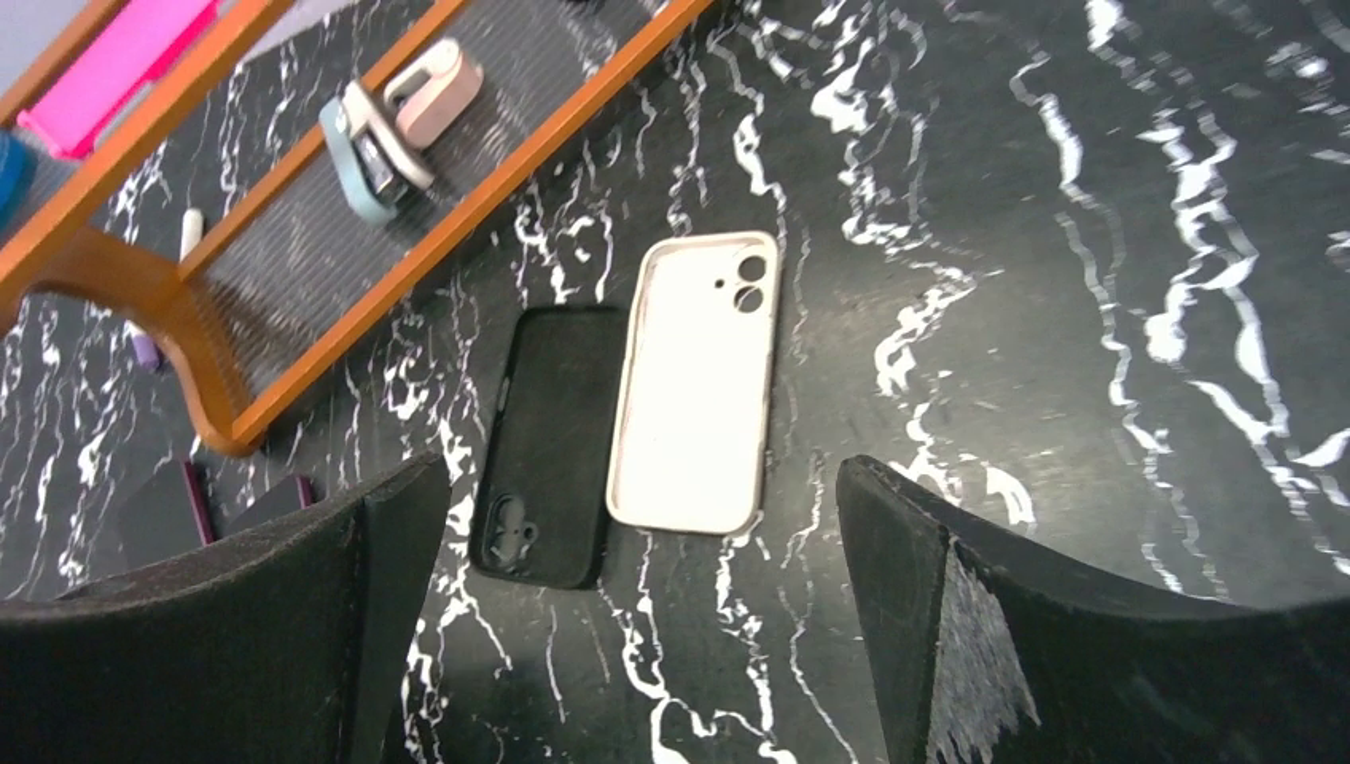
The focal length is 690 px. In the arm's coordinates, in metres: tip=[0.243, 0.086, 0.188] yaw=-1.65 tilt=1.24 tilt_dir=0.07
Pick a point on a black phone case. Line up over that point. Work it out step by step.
Black phone case: pixel (542, 518)
Where the gripper would land: (820, 550)
Gap right in the image: about -0.143 m
Gap up in the image: about 0.024 m
Image right, in the arm's axes = (cos(yaw), sin(yaw)) = (cos(-1.65), sin(-1.65)) = (-0.079, -0.997)
Image up, in the arm's axes = (-sin(yaw), cos(yaw)) = (0.997, -0.079)
Move = gap right * image right + gap up * image up = -0.143 * (-0.079, -0.997) + 0.024 * (0.997, -0.079) = (0.035, 0.141) m
New position = tip + move = (0.243, 0.086) + (0.035, 0.141) = (0.278, 0.227) m
Length of the move = sqrt(0.035^2 + 0.141^2) = 0.145 m
Lined up before moving (within 0.02 m)? 0.145 >= 0.02, so no
